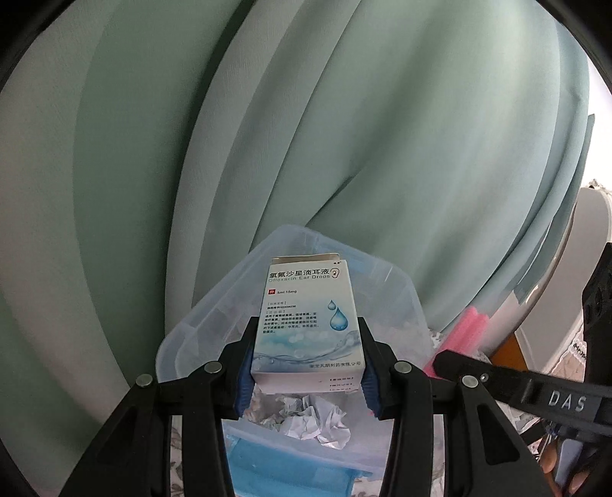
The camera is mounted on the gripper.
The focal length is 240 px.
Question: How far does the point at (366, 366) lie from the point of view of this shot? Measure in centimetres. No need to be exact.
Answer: About 9 cm.

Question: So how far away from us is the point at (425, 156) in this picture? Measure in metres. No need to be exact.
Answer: Roughly 0.25 m.

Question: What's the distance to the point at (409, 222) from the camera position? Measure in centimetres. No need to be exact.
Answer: It's about 31 cm away.

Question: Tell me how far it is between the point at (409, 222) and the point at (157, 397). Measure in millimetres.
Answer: Somewhere around 332 mm.

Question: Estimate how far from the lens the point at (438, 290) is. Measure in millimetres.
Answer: The camera is 362 mm from the point at (438, 290).

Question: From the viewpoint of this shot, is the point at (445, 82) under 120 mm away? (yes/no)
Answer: no

